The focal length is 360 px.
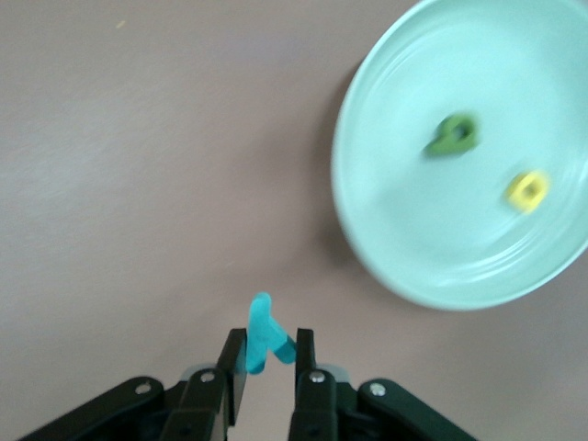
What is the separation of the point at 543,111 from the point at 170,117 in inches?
9.60

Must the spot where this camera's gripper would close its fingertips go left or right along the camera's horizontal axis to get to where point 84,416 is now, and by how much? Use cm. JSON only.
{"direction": "left", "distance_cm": 4.8}

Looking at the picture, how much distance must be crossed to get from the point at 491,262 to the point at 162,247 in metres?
0.23

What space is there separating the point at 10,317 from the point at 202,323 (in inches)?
4.78

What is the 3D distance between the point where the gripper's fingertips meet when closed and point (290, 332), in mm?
94

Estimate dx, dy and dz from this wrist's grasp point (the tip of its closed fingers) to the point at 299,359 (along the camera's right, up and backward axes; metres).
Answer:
(0.012, 0.009, 0.032)

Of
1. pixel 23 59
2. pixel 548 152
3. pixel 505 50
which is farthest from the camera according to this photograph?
pixel 548 152

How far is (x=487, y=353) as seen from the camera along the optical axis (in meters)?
0.28

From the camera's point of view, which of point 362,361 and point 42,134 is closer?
point 42,134

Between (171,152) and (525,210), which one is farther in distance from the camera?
(525,210)

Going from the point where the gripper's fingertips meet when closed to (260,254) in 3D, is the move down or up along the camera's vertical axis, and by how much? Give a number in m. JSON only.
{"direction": "up", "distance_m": 0.038}

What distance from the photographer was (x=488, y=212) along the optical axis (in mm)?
249

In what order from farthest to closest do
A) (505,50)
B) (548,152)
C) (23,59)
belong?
(548,152) > (505,50) > (23,59)

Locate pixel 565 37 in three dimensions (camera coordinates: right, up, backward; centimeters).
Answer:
(16.6, 11.4, -21.8)

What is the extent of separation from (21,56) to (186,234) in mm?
134

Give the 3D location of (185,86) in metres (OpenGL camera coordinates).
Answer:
(-0.066, 0.081, -0.211)

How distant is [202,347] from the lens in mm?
249

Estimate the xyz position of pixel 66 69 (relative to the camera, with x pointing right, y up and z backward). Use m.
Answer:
(-0.131, 0.087, -0.201)

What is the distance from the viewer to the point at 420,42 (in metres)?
0.21

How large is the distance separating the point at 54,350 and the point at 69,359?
0.01 metres

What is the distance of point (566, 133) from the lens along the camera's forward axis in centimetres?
24.1

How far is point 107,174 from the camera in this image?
0.22 m

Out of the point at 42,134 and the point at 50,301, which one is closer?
the point at 42,134

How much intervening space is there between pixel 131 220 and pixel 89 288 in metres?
0.05

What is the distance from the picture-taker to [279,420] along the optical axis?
271 mm

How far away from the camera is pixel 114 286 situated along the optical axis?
23.2 centimetres

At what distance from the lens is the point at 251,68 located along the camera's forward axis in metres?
0.21
